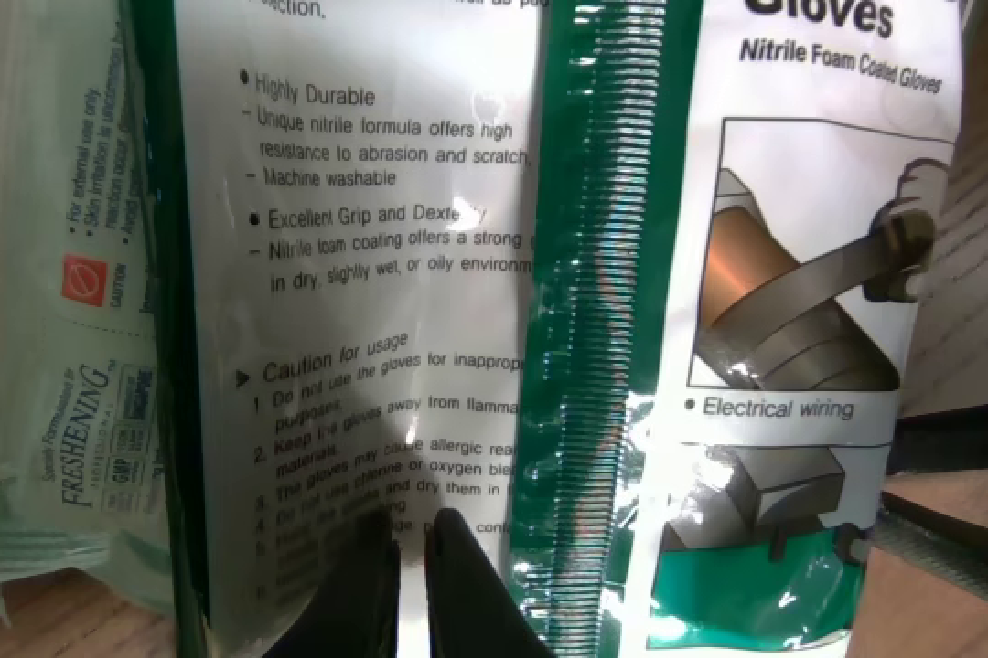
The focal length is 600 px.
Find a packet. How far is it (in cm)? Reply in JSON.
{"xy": [749, 134], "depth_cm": 8.7}
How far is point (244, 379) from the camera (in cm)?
8.2
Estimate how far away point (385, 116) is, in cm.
8.6
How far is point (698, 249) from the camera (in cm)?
9.0
